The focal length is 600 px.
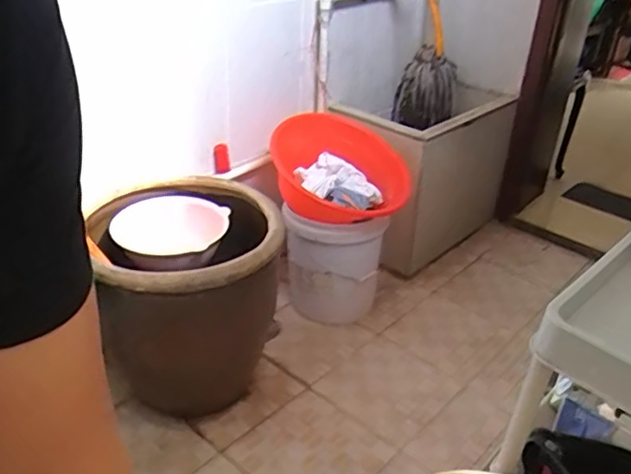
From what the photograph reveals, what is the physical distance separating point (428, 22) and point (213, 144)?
87.6 cm

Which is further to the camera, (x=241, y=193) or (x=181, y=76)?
(x=181, y=76)

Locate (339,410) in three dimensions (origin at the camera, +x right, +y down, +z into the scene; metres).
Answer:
(0.061, 0.443, 1.538)

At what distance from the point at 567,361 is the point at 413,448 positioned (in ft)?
3.376

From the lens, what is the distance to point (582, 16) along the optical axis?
193.8 centimetres

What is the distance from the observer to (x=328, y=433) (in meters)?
1.445

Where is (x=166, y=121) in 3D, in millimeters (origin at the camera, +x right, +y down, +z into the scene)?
(-419, -324, 1690)

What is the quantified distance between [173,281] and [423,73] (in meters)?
1.308

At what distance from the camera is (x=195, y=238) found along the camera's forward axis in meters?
1.532

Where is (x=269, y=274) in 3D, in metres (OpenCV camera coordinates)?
(-0.113, 0.092, 1.464)

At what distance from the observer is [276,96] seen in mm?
1798

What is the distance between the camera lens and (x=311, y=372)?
1.659 m

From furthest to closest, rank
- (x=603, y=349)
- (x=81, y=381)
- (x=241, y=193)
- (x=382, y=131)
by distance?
(x=382, y=131) → (x=241, y=193) → (x=603, y=349) → (x=81, y=381)

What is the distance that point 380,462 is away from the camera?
135.6 centimetres

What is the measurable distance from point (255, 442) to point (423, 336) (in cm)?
59.0

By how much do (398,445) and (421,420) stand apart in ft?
0.290

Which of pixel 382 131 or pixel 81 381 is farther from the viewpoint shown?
pixel 382 131

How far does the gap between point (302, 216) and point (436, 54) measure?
811 millimetres

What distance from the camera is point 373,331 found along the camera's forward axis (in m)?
1.759

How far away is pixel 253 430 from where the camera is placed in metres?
1.493

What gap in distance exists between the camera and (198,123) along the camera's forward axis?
5.623 feet

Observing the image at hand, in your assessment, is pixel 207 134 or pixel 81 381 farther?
pixel 207 134

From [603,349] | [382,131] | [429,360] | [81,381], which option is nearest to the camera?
[81,381]
